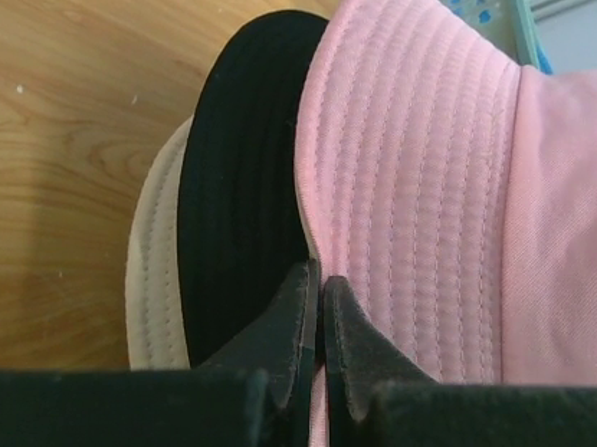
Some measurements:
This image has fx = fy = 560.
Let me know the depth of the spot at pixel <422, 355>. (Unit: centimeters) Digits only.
14.3
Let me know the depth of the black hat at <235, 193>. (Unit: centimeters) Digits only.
16.8
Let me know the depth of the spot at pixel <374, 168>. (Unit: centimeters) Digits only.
15.2
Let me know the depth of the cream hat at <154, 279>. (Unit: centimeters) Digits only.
16.9
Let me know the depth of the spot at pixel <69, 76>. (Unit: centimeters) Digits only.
25.9
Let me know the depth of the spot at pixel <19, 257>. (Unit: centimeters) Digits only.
21.7
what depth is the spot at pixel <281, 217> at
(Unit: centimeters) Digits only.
16.8
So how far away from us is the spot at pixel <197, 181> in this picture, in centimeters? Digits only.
16.6
